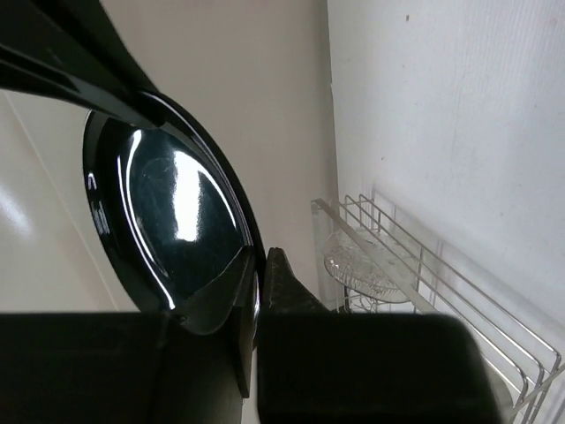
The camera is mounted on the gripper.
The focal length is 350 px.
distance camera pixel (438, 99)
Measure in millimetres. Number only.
405

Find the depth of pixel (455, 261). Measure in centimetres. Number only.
45.6

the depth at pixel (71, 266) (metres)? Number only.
0.683

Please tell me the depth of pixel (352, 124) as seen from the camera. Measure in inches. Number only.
24.5

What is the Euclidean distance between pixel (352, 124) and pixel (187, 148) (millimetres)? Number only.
510

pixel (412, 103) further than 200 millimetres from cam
Yes.

